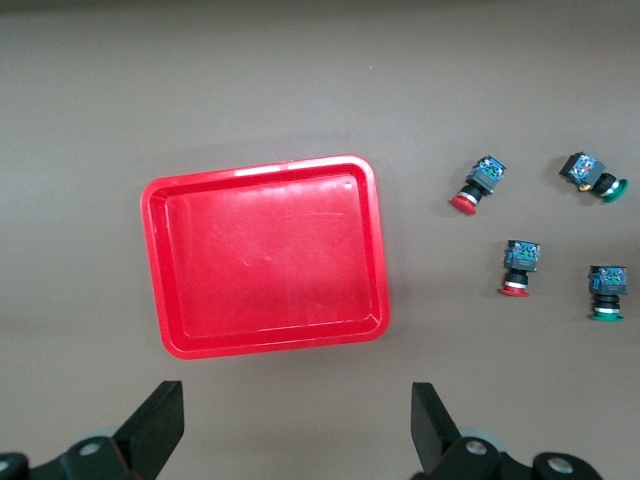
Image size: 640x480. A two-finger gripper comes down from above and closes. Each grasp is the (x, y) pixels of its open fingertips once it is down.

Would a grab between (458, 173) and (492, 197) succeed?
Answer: Yes

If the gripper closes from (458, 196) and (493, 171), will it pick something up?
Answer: No

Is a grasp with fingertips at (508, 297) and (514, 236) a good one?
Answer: Yes

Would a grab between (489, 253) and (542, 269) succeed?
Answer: Yes

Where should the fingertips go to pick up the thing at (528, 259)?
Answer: [[492, 263], [537, 269]]

